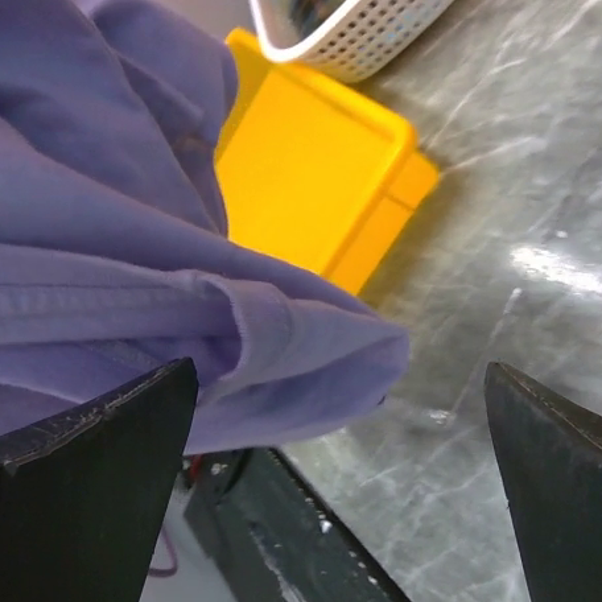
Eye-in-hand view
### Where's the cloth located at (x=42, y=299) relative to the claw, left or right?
left

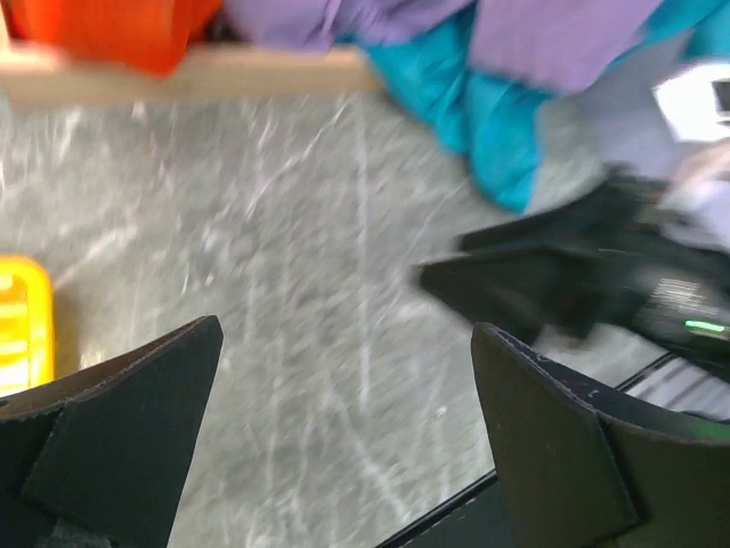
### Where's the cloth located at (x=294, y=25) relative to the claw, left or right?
left

